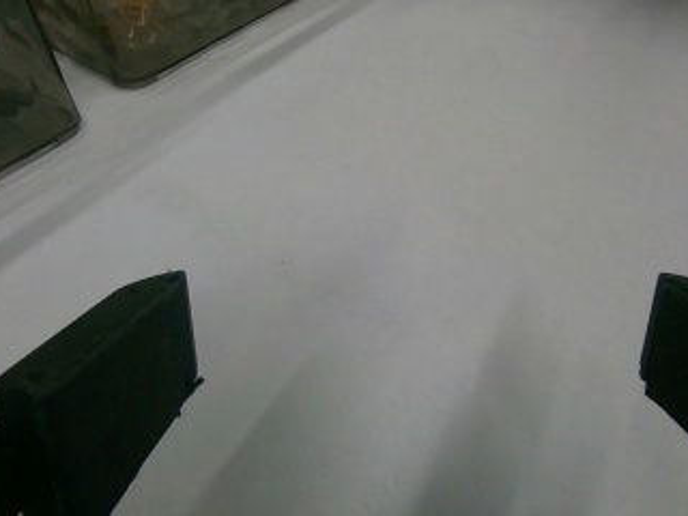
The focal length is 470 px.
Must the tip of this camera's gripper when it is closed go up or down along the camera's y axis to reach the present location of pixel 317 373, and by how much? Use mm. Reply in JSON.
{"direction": "down", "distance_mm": 24}

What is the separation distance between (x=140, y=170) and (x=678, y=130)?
0.793 feet

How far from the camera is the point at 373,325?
0.140 m

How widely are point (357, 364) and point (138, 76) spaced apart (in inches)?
5.91

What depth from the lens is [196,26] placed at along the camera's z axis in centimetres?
20.5

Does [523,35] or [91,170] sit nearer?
[91,170]

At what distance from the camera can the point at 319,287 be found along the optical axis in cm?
14.6

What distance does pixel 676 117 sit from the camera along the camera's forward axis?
0.223 meters

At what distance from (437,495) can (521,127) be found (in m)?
0.160

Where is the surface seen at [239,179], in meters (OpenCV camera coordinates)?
(-0.037, -0.028, 0.171)

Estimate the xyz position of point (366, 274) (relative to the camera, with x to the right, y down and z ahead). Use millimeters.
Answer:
(8, 5, 151)

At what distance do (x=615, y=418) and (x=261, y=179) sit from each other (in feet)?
0.453

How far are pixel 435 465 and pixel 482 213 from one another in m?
0.093

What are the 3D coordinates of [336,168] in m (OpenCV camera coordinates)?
(-0.003, -0.034, 0.179)

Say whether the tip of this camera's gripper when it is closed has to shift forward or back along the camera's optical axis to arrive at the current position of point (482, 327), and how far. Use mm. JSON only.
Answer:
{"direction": "forward", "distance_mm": 29}

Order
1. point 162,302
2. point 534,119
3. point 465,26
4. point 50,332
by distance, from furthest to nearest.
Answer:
point 465,26, point 534,119, point 50,332, point 162,302

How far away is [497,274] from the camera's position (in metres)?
0.155

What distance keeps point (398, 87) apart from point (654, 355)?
17.0 cm

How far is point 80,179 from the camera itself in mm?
165

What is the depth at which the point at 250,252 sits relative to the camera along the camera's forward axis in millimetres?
152

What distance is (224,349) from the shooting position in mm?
132

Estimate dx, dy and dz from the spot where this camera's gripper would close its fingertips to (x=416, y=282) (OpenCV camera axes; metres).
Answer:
(0.006, 0.000, 0.038)

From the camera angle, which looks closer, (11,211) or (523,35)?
(11,211)

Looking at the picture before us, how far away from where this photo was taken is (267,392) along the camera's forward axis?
125 mm

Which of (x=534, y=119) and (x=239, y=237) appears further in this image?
(x=534, y=119)

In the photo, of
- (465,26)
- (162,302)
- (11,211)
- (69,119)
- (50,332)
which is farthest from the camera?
(465,26)

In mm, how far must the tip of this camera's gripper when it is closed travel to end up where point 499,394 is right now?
44
